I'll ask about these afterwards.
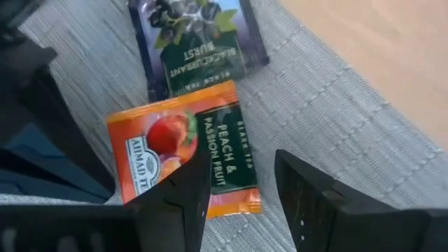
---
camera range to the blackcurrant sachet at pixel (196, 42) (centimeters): 12
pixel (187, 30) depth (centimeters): 12
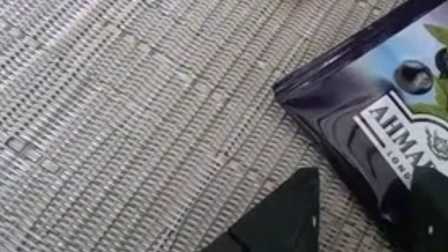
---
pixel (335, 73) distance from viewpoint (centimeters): 13
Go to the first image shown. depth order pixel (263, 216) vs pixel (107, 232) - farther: pixel (263, 216)
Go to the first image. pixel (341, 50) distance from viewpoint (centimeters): 11
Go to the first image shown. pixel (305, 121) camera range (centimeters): 11
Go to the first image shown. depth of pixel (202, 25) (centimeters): 12
